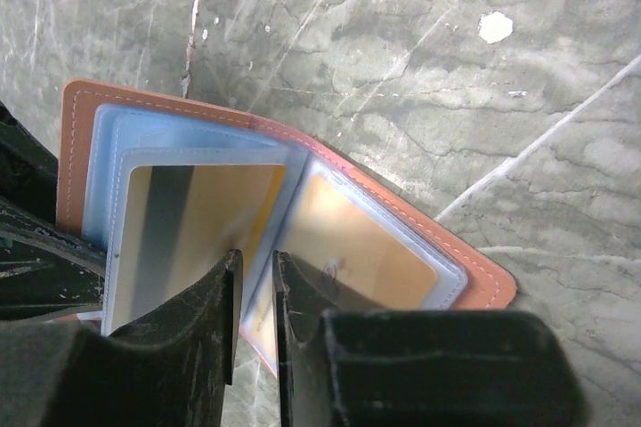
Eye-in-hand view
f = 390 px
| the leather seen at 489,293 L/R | right |
